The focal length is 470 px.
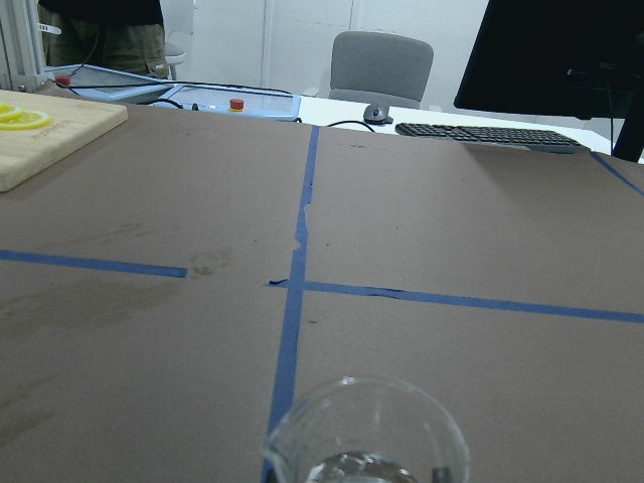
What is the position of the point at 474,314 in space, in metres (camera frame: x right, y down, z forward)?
(0.098, 0.048, 0.301)

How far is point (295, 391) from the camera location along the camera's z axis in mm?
226

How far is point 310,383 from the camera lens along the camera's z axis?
0.761 ft

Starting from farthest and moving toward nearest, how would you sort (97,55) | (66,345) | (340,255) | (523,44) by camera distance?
1. (97,55)
2. (523,44)
3. (340,255)
4. (66,345)

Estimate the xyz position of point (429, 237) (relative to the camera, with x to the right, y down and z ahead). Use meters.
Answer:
(0.089, -0.002, 0.390)

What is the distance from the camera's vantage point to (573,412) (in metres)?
0.236

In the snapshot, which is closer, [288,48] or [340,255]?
[340,255]

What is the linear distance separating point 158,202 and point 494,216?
30.7 cm

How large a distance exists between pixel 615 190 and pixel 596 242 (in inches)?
7.14

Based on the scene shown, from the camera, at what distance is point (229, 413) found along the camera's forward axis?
0.692 ft

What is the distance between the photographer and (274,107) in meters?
1.025

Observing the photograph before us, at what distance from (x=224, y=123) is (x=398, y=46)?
160.1 centimetres

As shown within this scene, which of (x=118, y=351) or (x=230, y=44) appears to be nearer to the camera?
(x=118, y=351)

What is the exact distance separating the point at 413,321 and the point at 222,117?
17.98 inches

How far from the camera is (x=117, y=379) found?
220mm

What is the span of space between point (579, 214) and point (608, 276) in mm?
126

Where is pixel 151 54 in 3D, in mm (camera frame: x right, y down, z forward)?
(-585, -631, 1585)

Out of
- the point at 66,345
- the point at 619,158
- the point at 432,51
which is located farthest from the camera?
the point at 432,51

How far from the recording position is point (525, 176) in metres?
0.565

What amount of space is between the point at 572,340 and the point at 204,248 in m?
0.250

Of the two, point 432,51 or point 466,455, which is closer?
point 466,455

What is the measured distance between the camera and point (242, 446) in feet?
0.645

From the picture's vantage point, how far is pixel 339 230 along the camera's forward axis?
1.253ft
